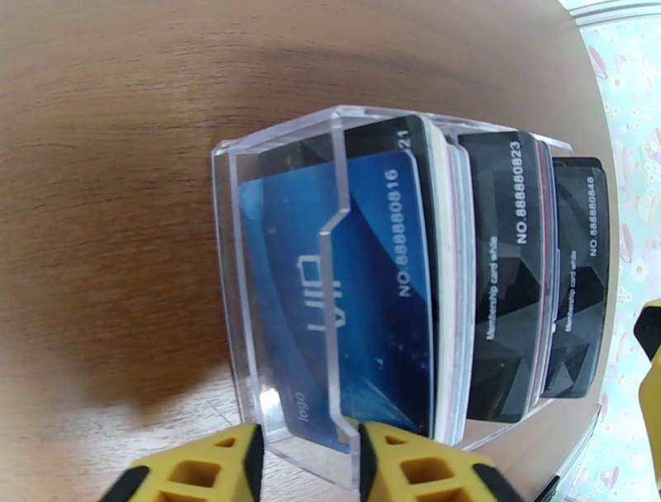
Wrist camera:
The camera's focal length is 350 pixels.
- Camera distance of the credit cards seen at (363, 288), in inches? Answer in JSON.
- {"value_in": 2.8}
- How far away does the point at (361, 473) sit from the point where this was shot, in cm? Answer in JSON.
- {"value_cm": 7.7}
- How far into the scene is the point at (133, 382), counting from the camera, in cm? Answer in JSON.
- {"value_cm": 9.3}
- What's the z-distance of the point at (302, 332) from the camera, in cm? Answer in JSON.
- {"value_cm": 8.5}
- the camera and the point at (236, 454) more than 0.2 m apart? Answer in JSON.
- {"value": false}
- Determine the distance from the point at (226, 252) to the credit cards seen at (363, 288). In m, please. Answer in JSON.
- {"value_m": 0.051}
